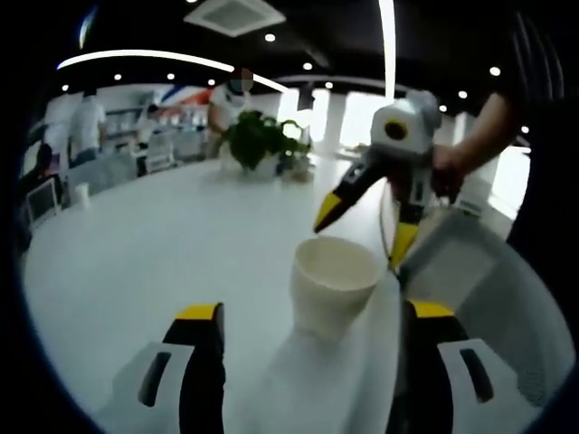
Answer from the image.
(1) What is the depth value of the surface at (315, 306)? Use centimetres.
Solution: 13.3
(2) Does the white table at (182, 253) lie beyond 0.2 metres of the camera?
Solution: yes
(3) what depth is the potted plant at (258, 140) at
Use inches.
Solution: 26.9
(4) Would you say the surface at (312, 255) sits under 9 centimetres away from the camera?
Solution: no
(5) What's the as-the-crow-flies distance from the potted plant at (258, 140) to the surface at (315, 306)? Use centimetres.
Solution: 69.8
